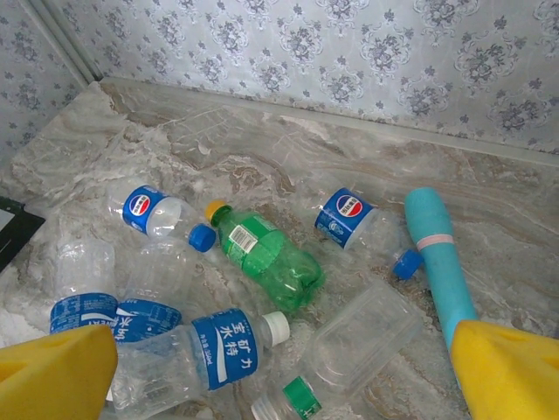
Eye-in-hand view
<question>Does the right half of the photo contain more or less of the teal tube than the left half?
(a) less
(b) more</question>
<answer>b</answer>
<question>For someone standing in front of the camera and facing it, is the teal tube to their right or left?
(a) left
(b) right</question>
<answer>a</answer>
